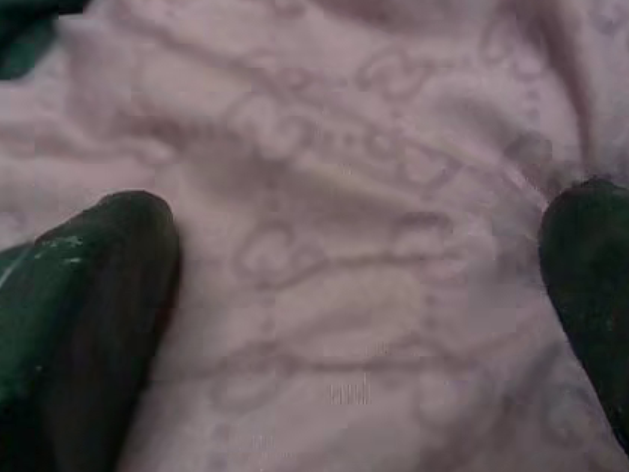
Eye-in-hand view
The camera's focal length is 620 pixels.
Prompt: What depth does the camera see the point at (215, 33) at (inches)? Just the number.
Response: 4.7

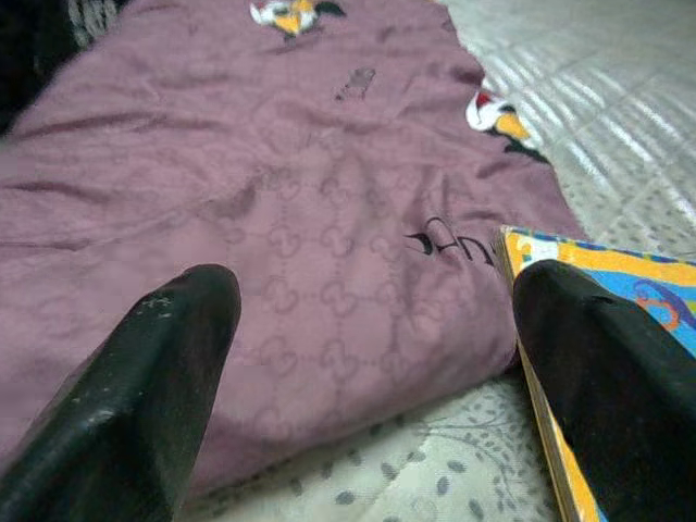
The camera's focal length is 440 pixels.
Prompt: What depth does the camera see the point at (280, 332) at (inches)? Just the number.
Response: 6.4

